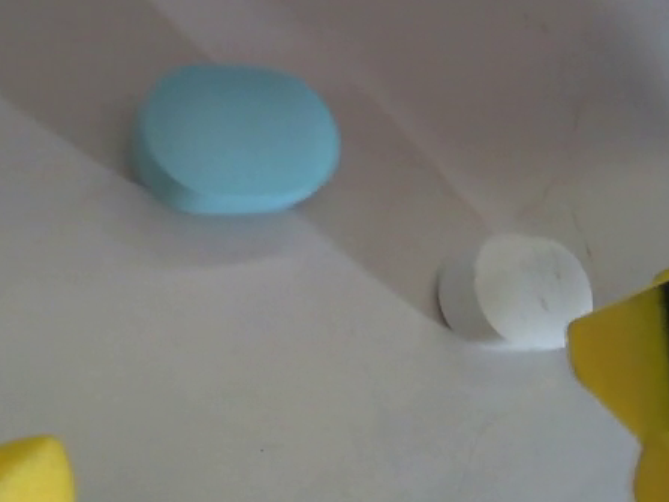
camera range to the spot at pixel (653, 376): 11.1 centimeters
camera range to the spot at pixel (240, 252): 18.3 centimeters
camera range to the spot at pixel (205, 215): 18.0 centimeters
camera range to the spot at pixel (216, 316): 17.4 centimeters
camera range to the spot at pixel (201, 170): 15.6 centimeters
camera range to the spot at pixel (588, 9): 31.4 centimeters
